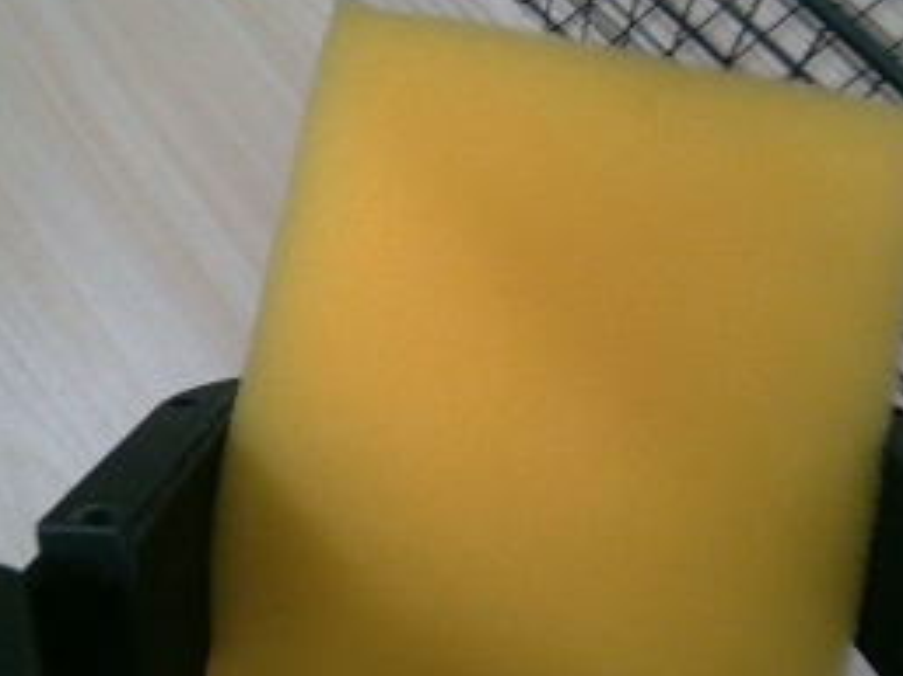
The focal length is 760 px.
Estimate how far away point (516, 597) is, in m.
0.078
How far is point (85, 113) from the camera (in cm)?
21.8
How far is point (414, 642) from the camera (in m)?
0.079
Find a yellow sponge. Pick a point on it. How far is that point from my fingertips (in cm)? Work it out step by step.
Where the fingertips would meet: pixel (506, 411), depth ≈ 11.2 cm
Yellow sponge: pixel (565, 436), depth ≈ 7.8 cm
Ahead = object depth − fingertip depth = 7.8 − 11.2 = -3.4 cm
Right of the fingertips ≈ 0.3 cm
Down from the fingertips ≈ 0.0 cm
Total distance = √(ahead² + right² + down²) = √((-3.4)² + 0.3² + 0.0²) = 3.4 cm
